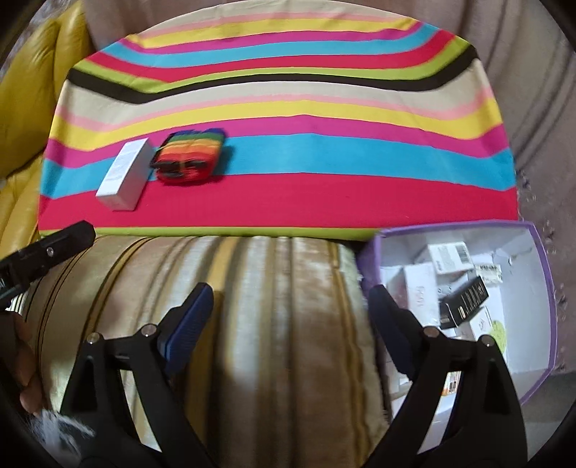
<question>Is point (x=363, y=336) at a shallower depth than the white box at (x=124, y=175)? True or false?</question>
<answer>True</answer>
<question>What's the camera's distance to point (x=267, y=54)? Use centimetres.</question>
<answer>40.8 cm</answer>
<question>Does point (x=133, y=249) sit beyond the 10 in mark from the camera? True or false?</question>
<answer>False</answer>
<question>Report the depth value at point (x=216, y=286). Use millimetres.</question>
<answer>127 mm</answer>
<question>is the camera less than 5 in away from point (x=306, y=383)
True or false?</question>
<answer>True</answer>
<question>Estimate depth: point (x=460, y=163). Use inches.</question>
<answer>9.4 in</answer>
